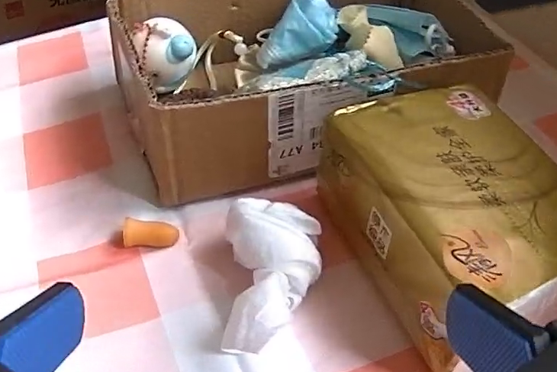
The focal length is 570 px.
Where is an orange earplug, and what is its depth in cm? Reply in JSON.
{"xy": [149, 233], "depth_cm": 28.3}
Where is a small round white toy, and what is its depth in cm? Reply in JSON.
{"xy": [164, 53], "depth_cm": 33.9}
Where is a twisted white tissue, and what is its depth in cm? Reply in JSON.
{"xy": [272, 275], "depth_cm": 23.4}
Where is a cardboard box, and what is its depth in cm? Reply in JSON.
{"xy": [194, 138], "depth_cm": 27.9}
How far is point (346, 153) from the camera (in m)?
0.269
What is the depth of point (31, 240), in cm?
29.1
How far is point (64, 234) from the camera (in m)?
0.295
